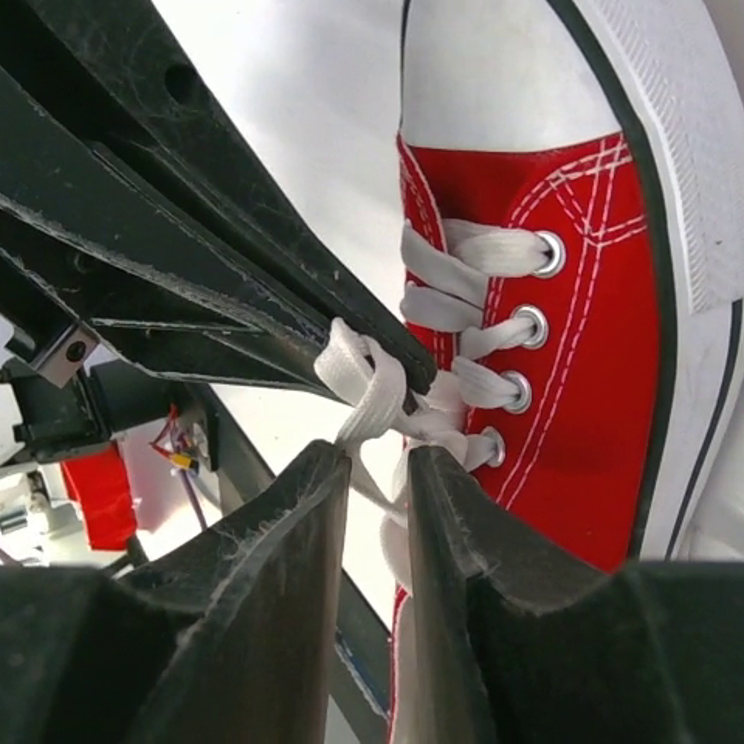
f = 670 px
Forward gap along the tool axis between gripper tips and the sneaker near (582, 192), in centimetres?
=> 3.1 cm
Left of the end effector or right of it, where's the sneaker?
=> right
